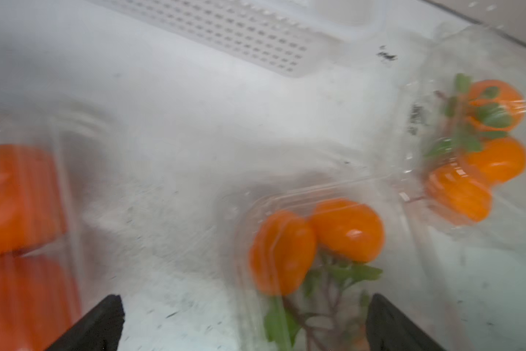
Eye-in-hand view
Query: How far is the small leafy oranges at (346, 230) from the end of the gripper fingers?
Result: 13.0 centimetres
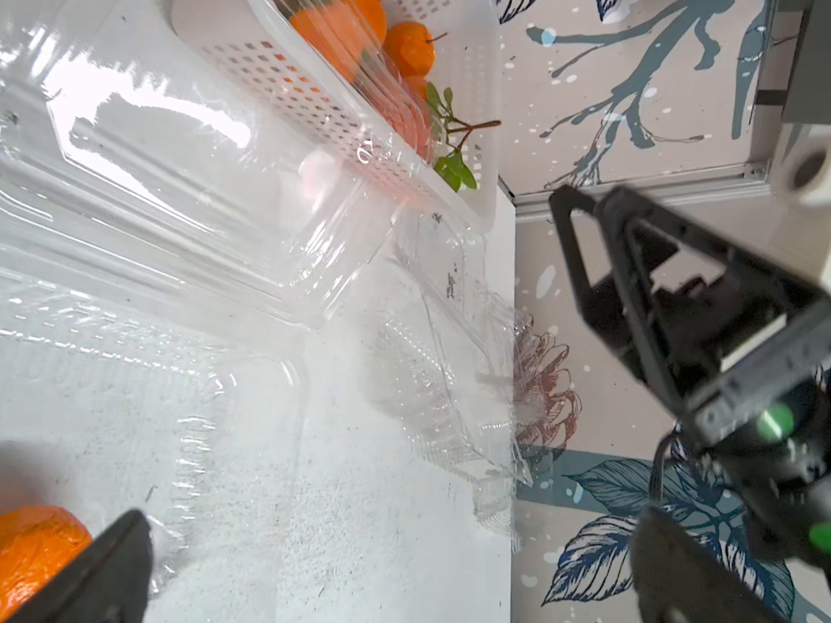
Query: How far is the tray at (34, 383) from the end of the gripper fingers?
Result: 21.0 centimetres
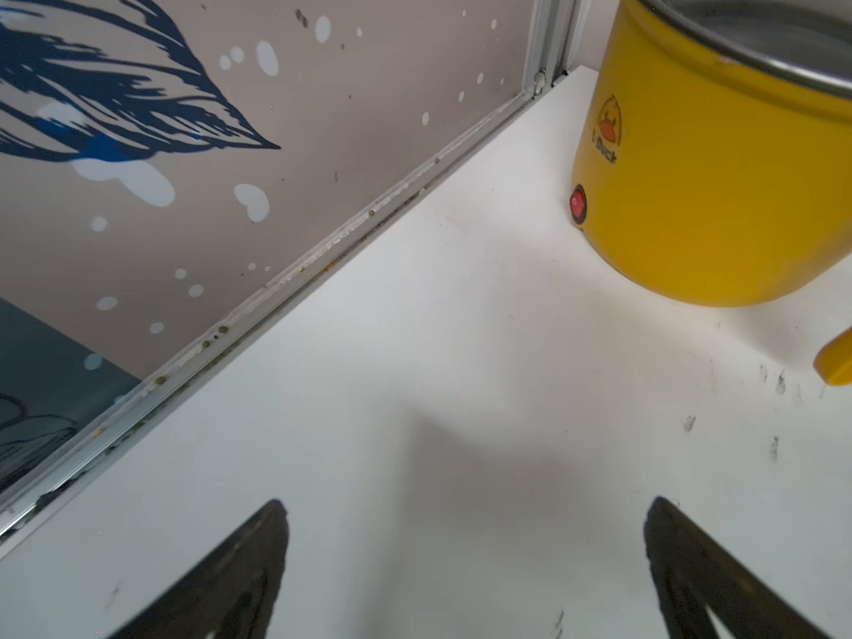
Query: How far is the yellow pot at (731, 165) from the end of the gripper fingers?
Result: 15.4 centimetres
